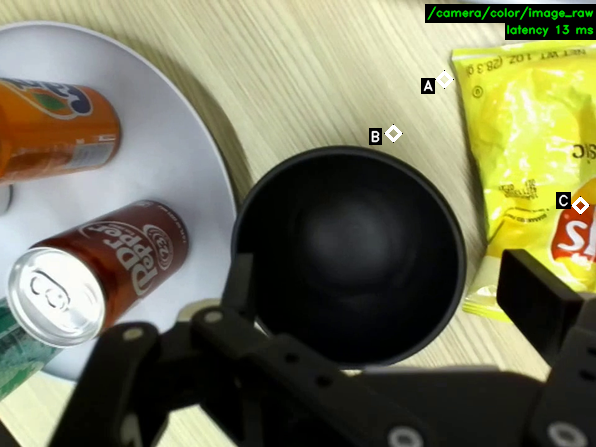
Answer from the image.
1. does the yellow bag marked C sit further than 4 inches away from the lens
Yes
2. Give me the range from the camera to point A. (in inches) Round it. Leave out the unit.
10
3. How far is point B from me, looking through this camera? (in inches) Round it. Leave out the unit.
11
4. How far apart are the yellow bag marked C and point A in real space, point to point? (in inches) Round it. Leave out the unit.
4
